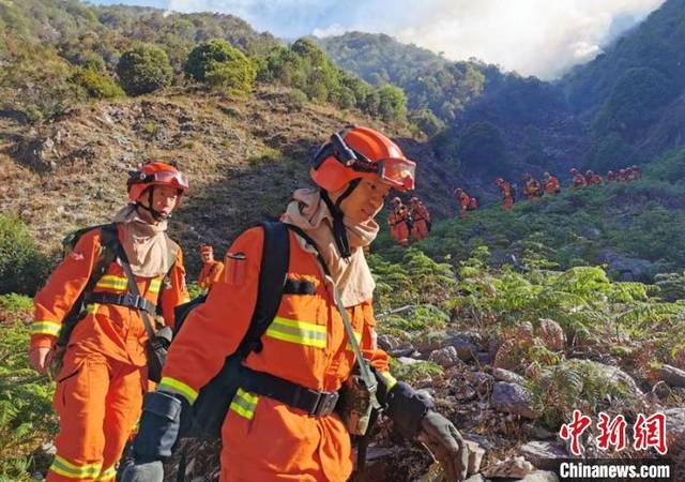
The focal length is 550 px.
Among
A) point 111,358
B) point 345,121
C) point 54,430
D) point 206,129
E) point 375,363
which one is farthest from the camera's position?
point 345,121

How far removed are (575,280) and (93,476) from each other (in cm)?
428

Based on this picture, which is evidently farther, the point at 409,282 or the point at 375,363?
the point at 409,282

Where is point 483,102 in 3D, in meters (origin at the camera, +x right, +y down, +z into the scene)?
(18.99, -18.70, 74.25)

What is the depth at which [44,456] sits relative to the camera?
4.03 m

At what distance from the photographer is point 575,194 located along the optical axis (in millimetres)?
18281

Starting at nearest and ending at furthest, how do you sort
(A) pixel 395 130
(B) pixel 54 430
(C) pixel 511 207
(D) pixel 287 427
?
(D) pixel 287 427 → (B) pixel 54 430 → (C) pixel 511 207 → (A) pixel 395 130

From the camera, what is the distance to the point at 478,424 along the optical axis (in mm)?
3271

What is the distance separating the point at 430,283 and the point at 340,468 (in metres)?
6.28

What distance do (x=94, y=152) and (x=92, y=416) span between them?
17452 millimetres

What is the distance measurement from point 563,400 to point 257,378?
83.1 inches

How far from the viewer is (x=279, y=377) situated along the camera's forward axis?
1772 millimetres

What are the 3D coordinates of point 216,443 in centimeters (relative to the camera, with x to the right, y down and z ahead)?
(-79, 128, 346)

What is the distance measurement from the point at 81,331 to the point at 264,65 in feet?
97.9

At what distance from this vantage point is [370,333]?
2.17 metres

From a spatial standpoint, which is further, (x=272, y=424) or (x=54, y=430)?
(x=54, y=430)

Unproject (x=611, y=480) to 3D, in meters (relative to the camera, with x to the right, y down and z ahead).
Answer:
(1.39, 1.23, 2.83)

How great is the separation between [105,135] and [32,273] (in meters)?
9.07

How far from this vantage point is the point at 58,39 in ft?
154

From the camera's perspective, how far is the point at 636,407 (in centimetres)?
317

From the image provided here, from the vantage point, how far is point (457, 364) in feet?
13.8

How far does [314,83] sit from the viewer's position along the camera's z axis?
3294 centimetres

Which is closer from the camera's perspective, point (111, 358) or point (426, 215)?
point (111, 358)
